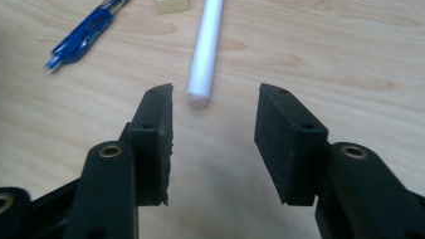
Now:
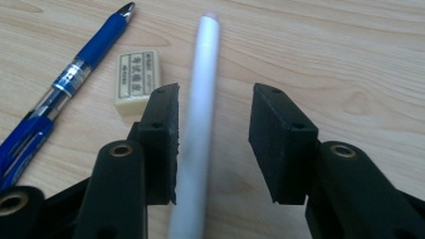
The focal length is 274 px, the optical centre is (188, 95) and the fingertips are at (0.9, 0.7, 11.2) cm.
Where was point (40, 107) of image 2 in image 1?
[105, 4]
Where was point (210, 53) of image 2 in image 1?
out of view
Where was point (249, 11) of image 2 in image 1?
out of view
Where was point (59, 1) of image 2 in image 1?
out of view
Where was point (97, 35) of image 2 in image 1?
out of view
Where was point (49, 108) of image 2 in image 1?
[111, 5]
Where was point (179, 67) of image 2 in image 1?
out of view
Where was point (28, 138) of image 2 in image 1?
[97, 22]
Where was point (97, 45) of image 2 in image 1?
out of view
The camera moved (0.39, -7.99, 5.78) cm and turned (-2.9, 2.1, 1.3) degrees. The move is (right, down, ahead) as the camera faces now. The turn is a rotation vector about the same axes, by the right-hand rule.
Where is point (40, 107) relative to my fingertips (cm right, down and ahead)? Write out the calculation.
In image 1: (105, 4)
Lens distortion: small
Corrected for the turn = (105, 4) rotated by (2.9, -2.1, -1.3) degrees = (90, -11)
Parallax in y = -11 − 107 = -118 px
Pixels from centre = -11 − 95 = -106 px
Depth = (focal length × move down − pixels from centre × move ahead) / parallax = (274 × (-7.99) − (-106) × 5.78) / (-118) = (-2189.26 − (-612.68)) / (-118) = -1576.58 / (-118) = 13.4 cm
Right of the camera = (x − centre x) × depth / focal length = (40 − 188) × 13.4 / 274 = -7.2 cm
Down from the camera = (y − centre y) × depth / focal length = (107 − 95) × 13.4 / 274 = 0.6 cm
Offset = (right, down, depth) − fingertips = (-7.2, 0.6, 13.4) − (0.9, 0.7, 11.2) = (-8.1, -0.1, 2.2) cm
If I closed now, would that point be between the fingertips? no
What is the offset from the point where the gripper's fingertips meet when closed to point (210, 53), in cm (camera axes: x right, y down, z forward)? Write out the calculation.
In image 1: out of view, so can't triangulate
Estimated depth ≈ 14.7 cm
Right of the camera = (x − centre x) × depth / focal length = (210 − 188) × 14.7 / 274 = 1.2 cm
Down from the camera = (y − centre y) × depth / focal length = (53 − 95) × 14.7 / 274 = -2.3 cm
Offset = (right, down, depth) − fingertips = (1.2, -2.3, 14.7) − (0.9, 0.7, 11.2) = (0.3, -3.0, 3.5) cm
If I closed now, would that point be between the fingertips? no
